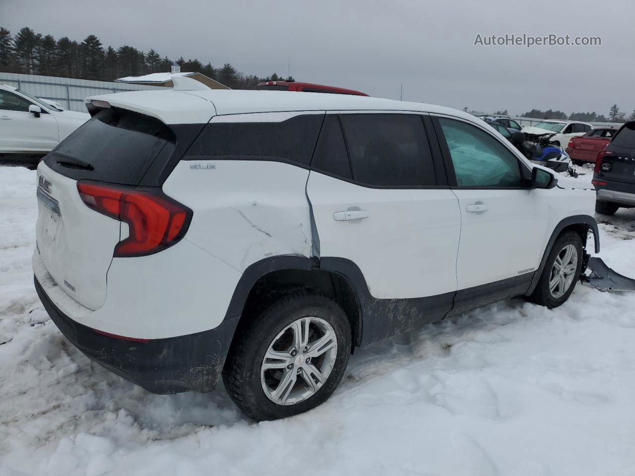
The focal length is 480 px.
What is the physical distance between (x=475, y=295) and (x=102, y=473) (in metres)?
2.67

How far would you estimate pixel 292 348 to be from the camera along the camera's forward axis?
263 centimetres

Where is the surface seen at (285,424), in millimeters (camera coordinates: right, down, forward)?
(-178, 1036, 2672)

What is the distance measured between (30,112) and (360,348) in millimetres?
9688

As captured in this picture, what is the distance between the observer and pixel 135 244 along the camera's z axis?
2131 mm

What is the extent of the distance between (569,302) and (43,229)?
447 cm

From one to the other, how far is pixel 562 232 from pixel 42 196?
4180 millimetres

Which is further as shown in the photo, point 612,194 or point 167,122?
point 612,194

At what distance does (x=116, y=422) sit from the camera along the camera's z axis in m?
2.65

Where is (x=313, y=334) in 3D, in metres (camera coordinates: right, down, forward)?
(-0.02, 0.56, 2.78)

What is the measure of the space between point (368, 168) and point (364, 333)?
3.35 feet

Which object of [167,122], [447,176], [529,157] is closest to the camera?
[167,122]

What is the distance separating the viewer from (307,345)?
2697 millimetres

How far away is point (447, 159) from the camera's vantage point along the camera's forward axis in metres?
3.36

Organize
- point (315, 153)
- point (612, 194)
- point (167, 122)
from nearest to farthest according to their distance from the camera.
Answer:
point (167, 122) → point (315, 153) → point (612, 194)

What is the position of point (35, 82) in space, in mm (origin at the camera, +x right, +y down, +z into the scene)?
(-13975, -7745, 23844)

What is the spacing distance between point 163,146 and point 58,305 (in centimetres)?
101

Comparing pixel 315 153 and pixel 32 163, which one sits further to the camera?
pixel 32 163

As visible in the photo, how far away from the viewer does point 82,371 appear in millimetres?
3109

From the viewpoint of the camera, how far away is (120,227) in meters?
2.15

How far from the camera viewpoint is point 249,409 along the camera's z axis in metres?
2.57

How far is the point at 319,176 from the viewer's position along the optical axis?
266 cm
